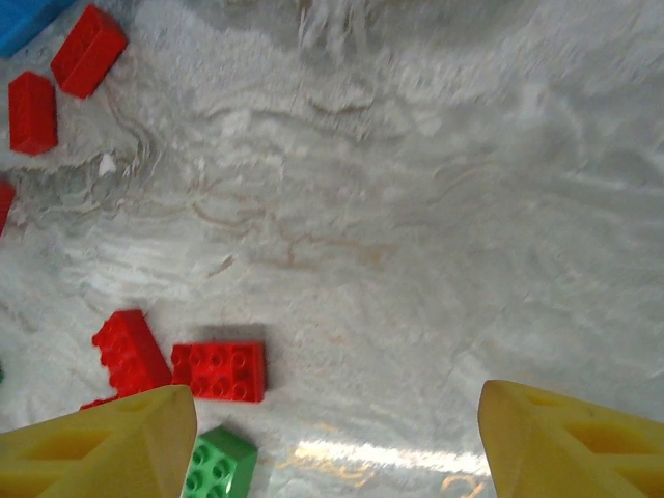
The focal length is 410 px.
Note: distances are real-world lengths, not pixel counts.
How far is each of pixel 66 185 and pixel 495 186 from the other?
34.3 centimetres

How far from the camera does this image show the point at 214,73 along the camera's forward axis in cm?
27.0

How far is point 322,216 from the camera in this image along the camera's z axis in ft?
0.734

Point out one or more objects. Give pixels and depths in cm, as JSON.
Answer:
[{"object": "red lego", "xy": [218, 370], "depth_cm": 22.7}]

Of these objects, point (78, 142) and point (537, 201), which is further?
point (78, 142)

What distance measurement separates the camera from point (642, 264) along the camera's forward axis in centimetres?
15.5

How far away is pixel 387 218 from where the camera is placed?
0.206m

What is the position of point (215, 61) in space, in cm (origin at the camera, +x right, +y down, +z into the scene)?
(-7.9, -12.6, 27.0)

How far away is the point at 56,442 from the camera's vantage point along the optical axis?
70 millimetres

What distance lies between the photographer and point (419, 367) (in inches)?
7.61

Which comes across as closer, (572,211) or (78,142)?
(572,211)

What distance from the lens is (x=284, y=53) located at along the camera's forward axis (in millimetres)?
243

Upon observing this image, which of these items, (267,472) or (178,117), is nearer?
(267,472)

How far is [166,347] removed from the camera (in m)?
0.275

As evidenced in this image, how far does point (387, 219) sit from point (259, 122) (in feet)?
0.345

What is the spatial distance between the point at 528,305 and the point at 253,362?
13.9cm

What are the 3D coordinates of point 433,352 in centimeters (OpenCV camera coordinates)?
(4.7, 4.8, 19.1)

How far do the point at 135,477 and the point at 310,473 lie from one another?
17.2cm
